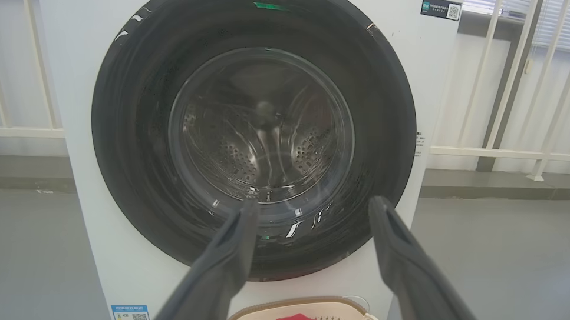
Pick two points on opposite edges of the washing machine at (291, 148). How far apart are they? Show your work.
Physical span ≈ 59.6 cm
Opposite edges: (68, 148), (427, 148)
Span in the image = 427 − 68 = 359 px
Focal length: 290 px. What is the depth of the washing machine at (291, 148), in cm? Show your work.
Distance from the camera = focal length × physical span / span in the image = 290 × 59.6 / 359 = 48.1 cm
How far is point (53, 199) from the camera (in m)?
1.151
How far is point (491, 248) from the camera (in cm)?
112.6
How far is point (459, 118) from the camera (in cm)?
162.7
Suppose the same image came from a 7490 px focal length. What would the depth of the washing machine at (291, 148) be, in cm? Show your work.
Distance from the camera = focal length × physical span / span in the image = 7490 × 59.6 / 359 = 1243.5 cm
